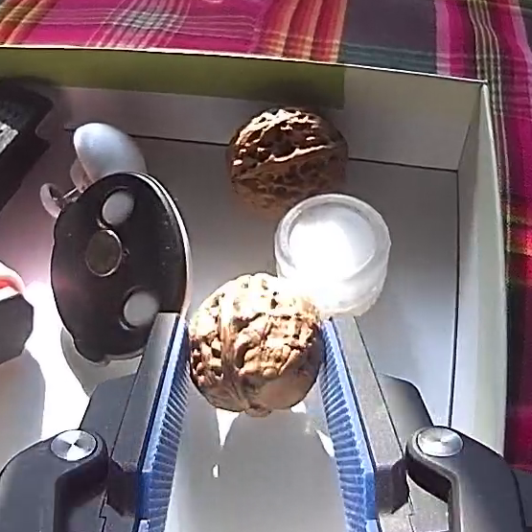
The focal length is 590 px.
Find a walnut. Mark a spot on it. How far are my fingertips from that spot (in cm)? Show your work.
Where the fingertips would meet: pixel (253, 345), depth ≈ 12.9 cm
Walnut: pixel (254, 338), depth ≈ 10.7 cm
Forward = object depth − fingertip depth = 10.7 − 12.9 = -2.2 cm
Right of the fingertips ≈ 0.0 cm
Down from the fingertips ≈ -0.8 cm
Straight-line distance = √(forward² + right² + down²) = √((-2.2)² + 0.0² + (-0.8)²) = 2.3 cm
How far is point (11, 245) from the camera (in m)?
0.16
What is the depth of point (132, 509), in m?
0.07
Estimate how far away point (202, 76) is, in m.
0.16
